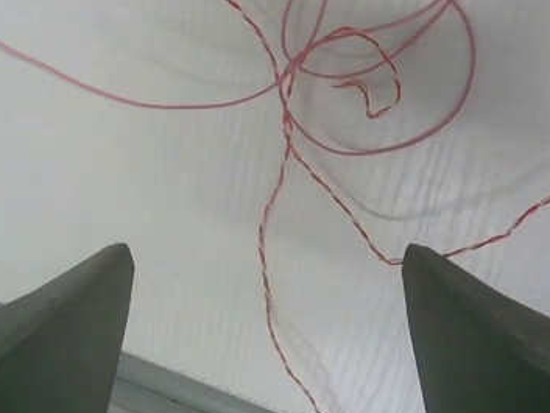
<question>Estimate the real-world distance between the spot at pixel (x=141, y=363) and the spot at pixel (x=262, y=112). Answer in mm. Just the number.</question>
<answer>153</answer>
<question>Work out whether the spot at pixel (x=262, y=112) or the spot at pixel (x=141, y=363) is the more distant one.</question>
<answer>spot at pixel (x=141, y=363)</answer>
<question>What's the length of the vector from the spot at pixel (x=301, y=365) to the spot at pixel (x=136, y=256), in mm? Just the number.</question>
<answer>94</answer>
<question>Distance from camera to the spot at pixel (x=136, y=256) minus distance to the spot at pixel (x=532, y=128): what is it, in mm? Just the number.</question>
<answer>79</answer>
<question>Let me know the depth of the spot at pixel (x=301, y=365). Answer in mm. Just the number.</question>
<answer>281</answer>
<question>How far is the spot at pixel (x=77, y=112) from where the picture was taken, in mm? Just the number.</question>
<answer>276</answer>
